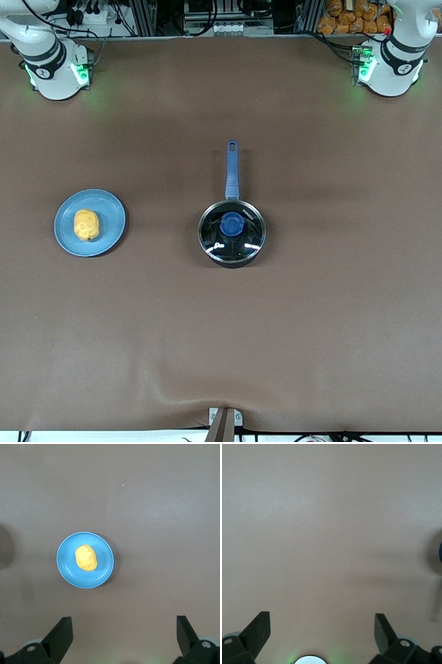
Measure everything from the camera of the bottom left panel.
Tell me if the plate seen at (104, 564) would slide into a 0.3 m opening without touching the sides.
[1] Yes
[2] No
[1]
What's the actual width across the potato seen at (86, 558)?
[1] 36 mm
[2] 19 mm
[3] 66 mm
[3]
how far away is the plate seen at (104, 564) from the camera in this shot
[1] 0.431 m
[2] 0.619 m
[2]
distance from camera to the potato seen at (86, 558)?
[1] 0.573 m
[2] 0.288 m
[1]
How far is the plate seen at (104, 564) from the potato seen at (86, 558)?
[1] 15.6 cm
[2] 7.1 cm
[2]
